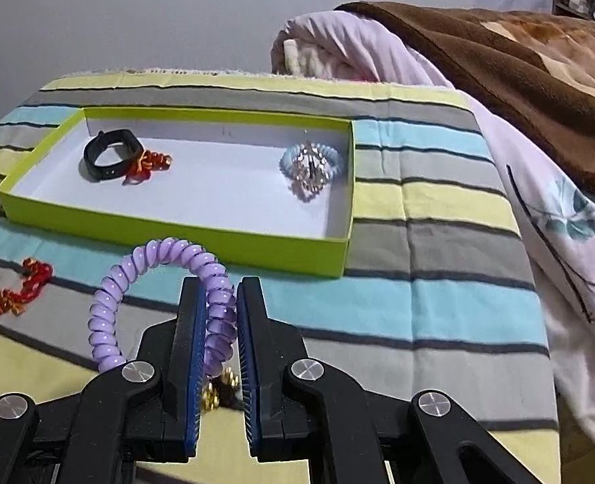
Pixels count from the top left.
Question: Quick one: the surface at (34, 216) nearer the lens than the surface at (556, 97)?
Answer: Yes.

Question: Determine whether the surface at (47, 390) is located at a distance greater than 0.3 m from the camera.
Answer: No.

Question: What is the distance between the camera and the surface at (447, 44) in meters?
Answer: 0.613 m.

